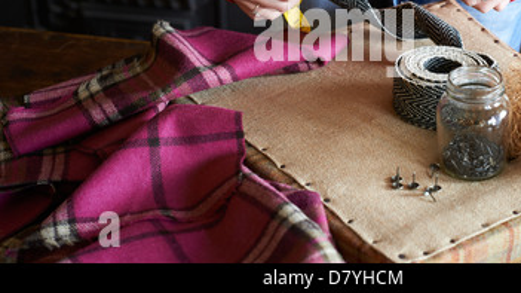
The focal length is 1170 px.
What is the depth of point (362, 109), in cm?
133.1
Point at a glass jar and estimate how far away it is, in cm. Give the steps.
Location: (472, 124)
Endpoints: (469, 179), (477, 67)
Size in pixels = √((477 − 469)² + (179 − 67)²) = 112 px
True size ≈ 11.5 cm
Depth = focal length × true size / size in pixels = 1170 × 11.5 / 112 = 120.1 cm
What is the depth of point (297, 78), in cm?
139.9
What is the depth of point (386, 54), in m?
1.454
